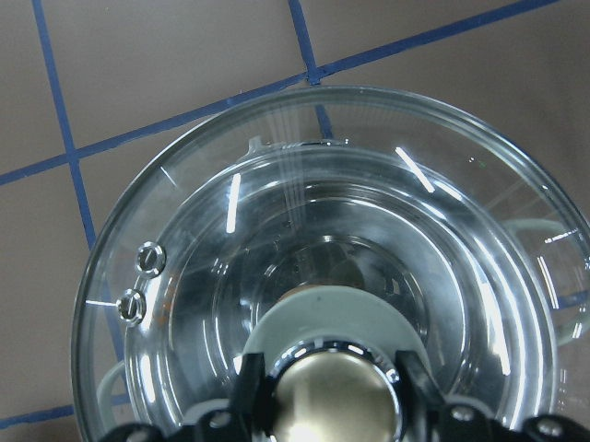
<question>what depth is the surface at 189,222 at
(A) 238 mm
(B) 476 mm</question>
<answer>A</answer>
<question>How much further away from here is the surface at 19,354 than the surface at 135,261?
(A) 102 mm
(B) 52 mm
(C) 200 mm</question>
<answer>C</answer>
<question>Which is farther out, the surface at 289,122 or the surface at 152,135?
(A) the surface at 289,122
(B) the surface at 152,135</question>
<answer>B</answer>
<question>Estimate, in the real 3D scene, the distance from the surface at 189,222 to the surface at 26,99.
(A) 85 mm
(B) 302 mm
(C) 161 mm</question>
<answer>B</answer>
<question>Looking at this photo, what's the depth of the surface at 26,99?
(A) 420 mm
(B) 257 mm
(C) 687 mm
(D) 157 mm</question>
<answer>A</answer>
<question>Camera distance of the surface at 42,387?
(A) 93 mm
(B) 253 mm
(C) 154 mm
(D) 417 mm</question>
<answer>D</answer>
